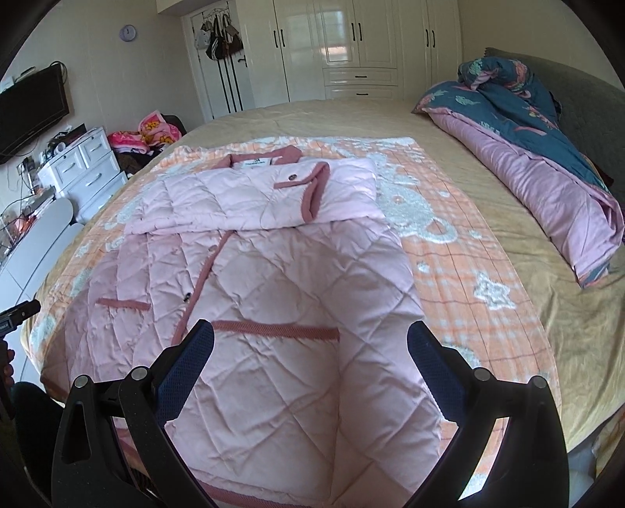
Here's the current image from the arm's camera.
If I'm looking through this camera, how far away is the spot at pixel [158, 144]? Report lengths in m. 1.642 metres
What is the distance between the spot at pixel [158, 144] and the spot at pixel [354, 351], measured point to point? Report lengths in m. 2.270 metres
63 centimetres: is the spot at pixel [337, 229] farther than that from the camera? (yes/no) no
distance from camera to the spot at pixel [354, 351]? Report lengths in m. 0.202 metres
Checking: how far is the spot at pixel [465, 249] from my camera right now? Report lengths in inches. 12.2 inches
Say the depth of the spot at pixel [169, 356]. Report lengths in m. 0.072 metres
